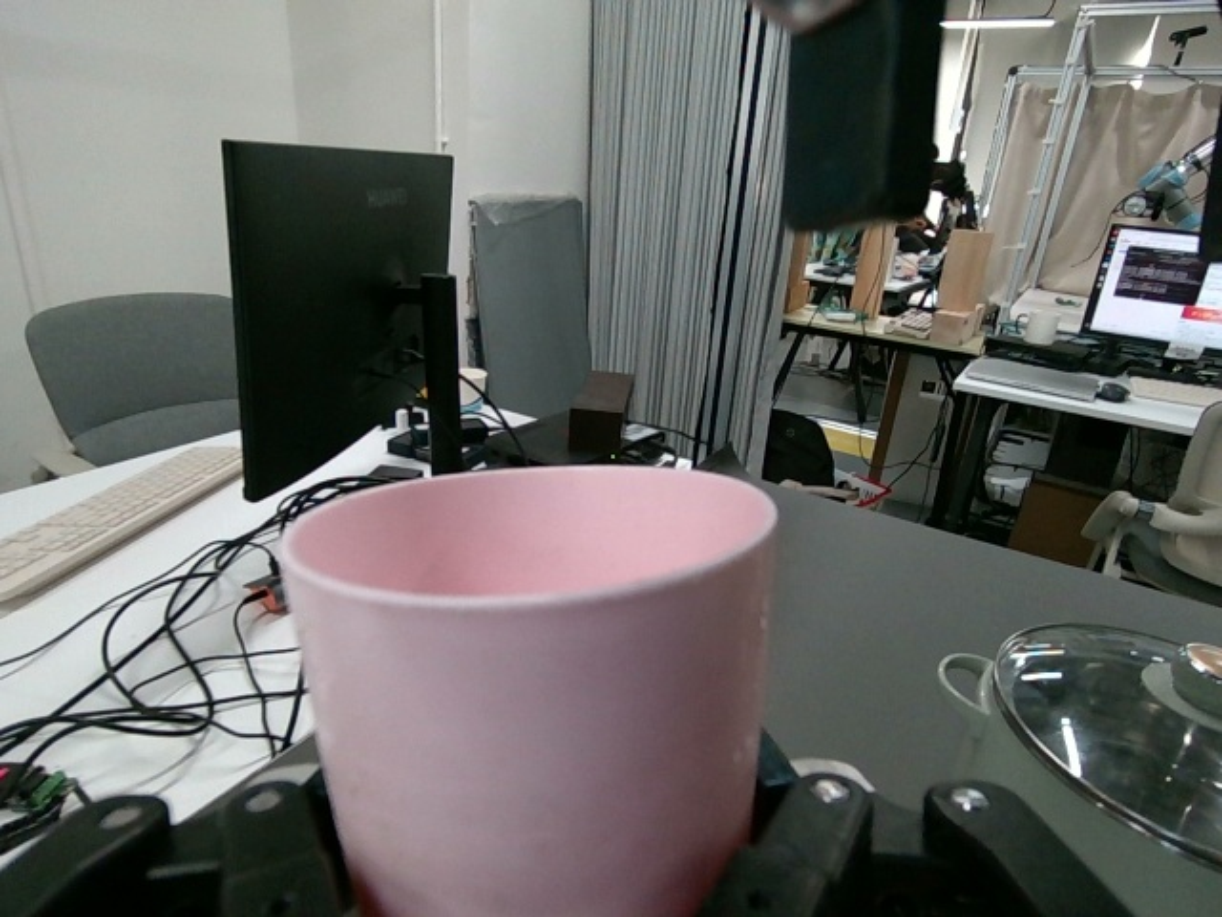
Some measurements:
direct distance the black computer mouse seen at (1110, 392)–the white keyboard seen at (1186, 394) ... 210 mm
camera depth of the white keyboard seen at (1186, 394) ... 1951 mm
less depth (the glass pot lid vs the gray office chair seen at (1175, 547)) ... the glass pot lid
